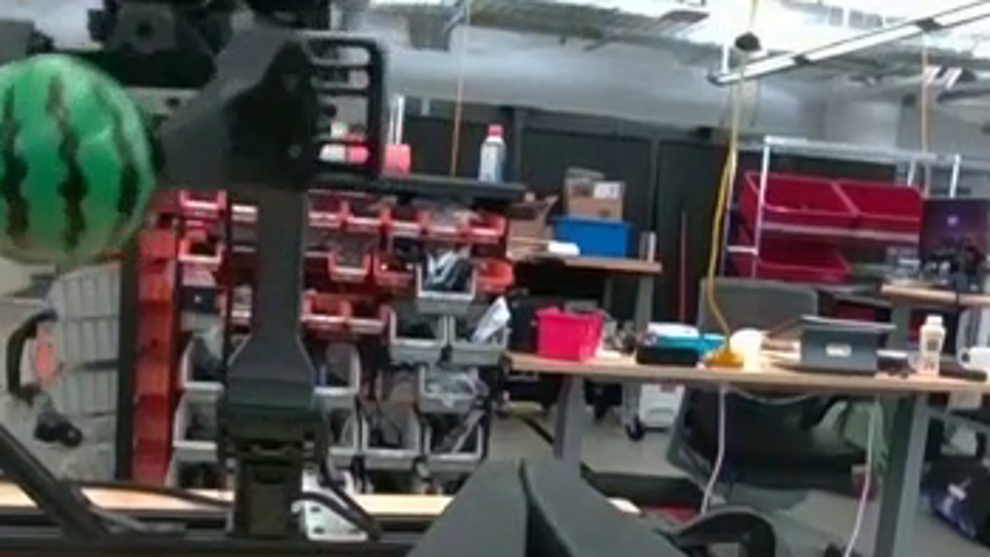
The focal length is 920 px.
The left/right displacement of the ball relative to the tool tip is 119 mm to the left.
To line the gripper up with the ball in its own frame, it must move 11 mm up.
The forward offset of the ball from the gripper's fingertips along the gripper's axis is 164 mm.
